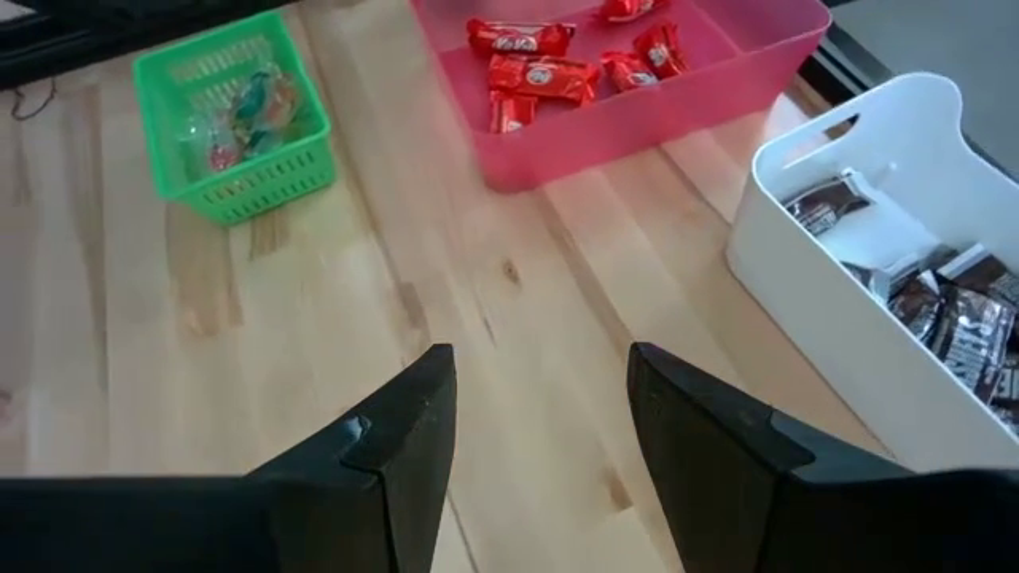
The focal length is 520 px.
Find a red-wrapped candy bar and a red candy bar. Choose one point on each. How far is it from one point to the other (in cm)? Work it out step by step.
Red-wrapped candy bar: pixel (656, 45), depth ≈ 40.0 cm
Red candy bar: pixel (494, 37), depth ≈ 41.2 cm
Difference across the image ≈ 12.7 cm
Depth difference = 41.2 - 40.0 = 1.2 cm
Total distance = sqrt(difference across the image^2 + depth difference^2) = sqrt(12.7^2 + 1.2^2) = 12.8 cm
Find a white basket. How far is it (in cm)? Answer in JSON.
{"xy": [903, 145], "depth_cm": 31.3}
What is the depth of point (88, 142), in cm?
42.3
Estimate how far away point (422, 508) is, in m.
0.08
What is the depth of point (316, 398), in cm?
30.4
